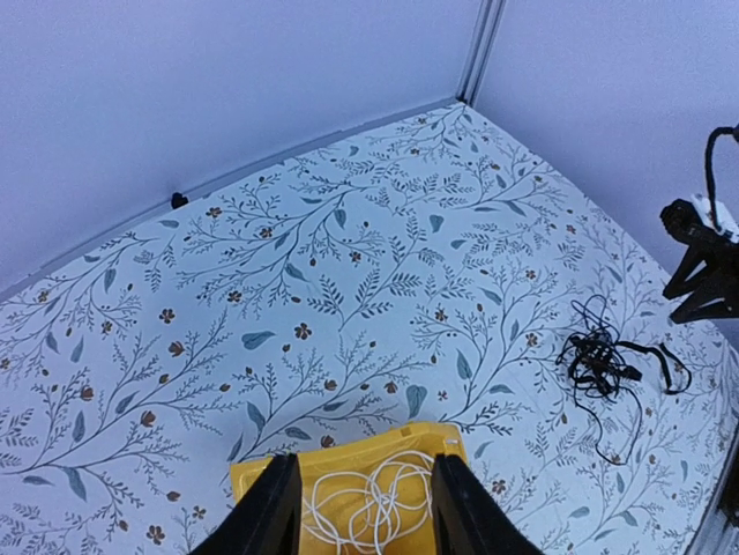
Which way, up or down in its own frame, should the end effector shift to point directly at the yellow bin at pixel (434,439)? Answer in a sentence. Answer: In the gripper frame, the vertical direction toward the yellow bin at pixel (434,439) is down.
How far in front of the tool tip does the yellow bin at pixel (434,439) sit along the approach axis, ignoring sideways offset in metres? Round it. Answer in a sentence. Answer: Moving straight along its axis, the tool tip reaches the level of the yellow bin after 0.14 meters.
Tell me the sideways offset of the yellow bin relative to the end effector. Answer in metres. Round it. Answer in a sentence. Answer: The arm's lateral step to align the jaws with the yellow bin is 0.05 meters to the right.
